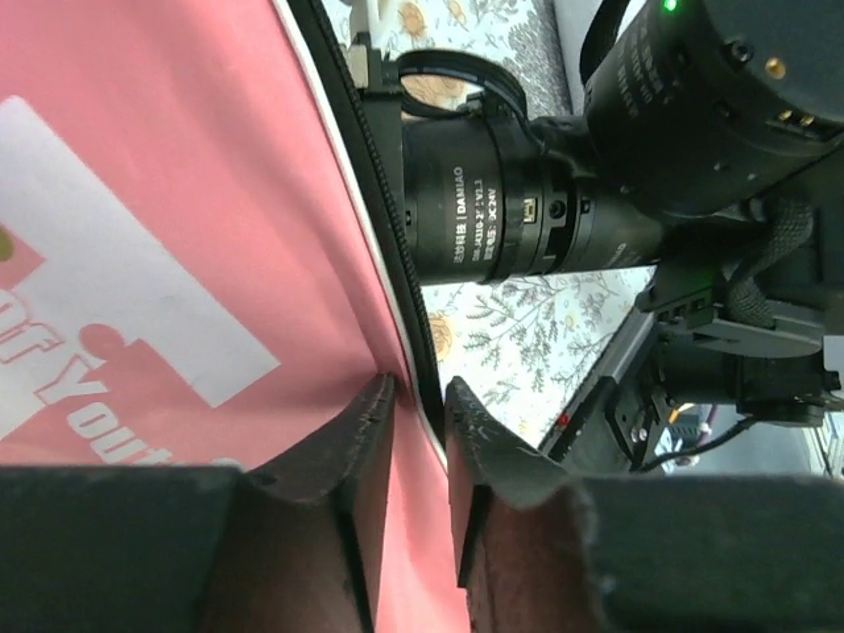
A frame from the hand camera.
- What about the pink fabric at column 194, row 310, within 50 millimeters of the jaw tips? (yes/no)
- no
